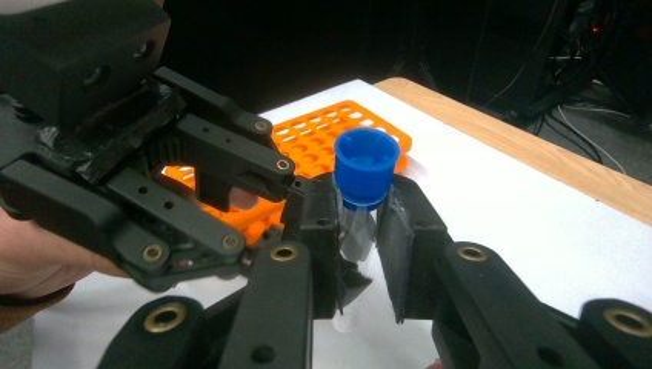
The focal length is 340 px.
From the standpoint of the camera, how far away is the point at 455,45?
144.4 cm

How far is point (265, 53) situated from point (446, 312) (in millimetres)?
1181

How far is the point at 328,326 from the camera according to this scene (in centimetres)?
25.9

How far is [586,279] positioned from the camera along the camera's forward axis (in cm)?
27.5

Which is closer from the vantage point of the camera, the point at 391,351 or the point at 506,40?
the point at 391,351

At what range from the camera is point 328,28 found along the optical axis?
1.282m

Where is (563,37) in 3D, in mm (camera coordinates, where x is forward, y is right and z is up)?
(1490, 1071, 658)

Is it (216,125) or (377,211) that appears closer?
(377,211)

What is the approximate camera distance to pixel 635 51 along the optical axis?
1390 millimetres

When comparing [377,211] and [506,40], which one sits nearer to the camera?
[377,211]

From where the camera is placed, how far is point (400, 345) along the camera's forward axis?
0.804 ft

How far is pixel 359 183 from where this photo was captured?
2.81 inches

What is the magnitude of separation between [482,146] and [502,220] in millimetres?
127

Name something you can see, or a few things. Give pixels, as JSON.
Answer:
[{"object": "blue cap", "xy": [366, 166]}]

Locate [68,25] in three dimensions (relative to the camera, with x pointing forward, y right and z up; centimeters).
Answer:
(9.5, -7.4, 4.6)

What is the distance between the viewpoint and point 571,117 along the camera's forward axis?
5.278 ft

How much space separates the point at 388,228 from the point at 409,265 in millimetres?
15

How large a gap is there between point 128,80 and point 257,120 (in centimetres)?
5.2
